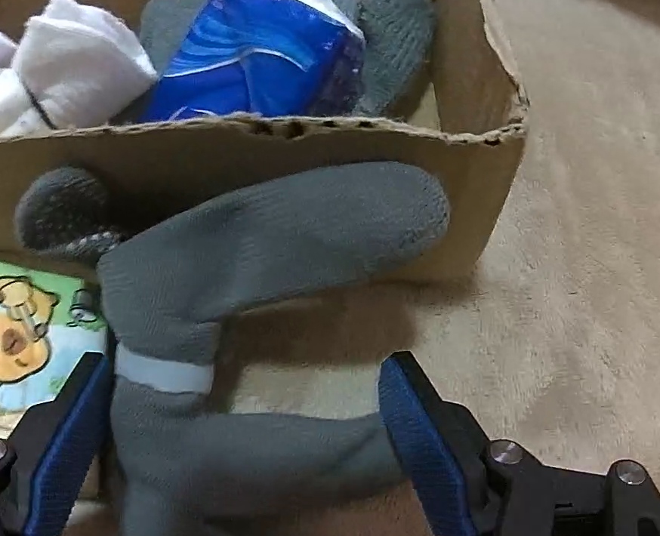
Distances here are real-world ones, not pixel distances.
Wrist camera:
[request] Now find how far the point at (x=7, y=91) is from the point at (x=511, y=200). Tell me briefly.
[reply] I get 0.180 m.
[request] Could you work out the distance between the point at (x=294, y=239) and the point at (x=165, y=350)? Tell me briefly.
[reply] About 0.040 m apart.
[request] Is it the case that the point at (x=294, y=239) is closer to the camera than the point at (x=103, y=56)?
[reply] Yes
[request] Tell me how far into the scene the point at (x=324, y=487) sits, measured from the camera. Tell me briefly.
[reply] I'd estimate 0.104 m.
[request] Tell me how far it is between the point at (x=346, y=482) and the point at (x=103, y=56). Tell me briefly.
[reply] Somewhere around 0.144 m.
